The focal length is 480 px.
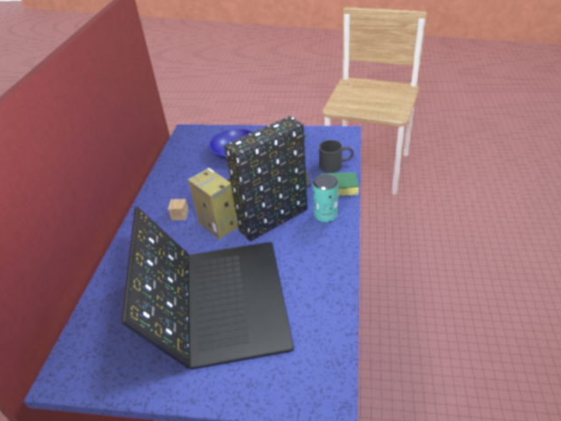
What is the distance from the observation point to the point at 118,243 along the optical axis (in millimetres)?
1331

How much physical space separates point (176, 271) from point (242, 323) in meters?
0.207

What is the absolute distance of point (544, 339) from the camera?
193.0 centimetres

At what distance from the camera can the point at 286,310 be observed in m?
1.108

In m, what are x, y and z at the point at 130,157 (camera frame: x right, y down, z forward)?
(-0.473, -0.166, 1.529)

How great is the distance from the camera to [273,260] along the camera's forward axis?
1.226 metres

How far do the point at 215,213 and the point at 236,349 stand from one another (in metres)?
0.366

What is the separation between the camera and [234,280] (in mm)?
1186

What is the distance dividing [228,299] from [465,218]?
1.722 m

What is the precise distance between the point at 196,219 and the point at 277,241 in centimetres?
25.4

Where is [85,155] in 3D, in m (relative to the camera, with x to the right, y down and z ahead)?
(-0.512, -0.143, 1.269)

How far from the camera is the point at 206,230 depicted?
53.00 inches

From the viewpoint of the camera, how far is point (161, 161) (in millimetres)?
1617

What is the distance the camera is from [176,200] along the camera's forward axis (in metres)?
1.387

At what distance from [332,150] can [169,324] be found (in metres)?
0.776

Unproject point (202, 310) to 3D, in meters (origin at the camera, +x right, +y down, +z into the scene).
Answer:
(-0.181, 0.231, 1.122)

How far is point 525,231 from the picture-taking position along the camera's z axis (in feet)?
7.817

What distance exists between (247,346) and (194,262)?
29.4 centimetres
